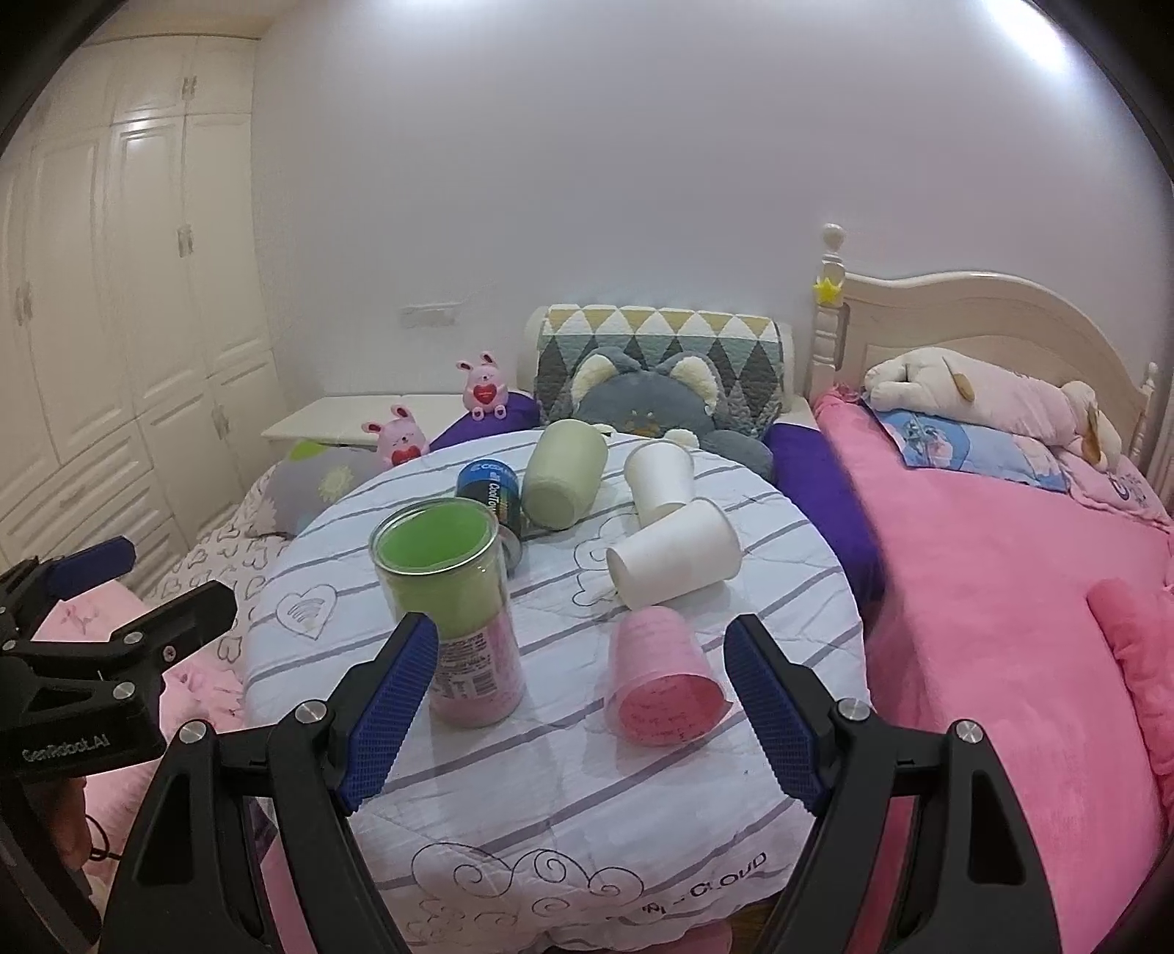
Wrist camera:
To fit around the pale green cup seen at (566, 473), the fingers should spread seven centimetres.
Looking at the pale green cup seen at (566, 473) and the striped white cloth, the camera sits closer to the striped white cloth.
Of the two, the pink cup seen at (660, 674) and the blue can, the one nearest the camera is the pink cup.
